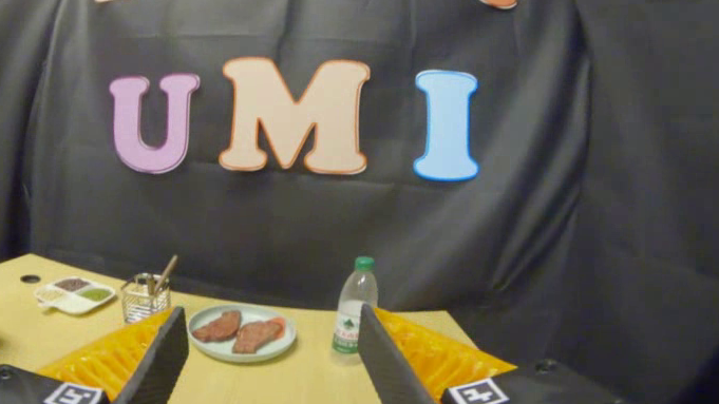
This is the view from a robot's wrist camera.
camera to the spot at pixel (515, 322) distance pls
about 898 millimetres
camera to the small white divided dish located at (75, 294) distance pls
about 540 millimetres
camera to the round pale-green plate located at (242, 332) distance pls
about 582 millimetres
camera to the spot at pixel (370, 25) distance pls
about 782 millimetres
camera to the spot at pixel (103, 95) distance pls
about 772 millimetres
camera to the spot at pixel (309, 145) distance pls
about 819 millimetres
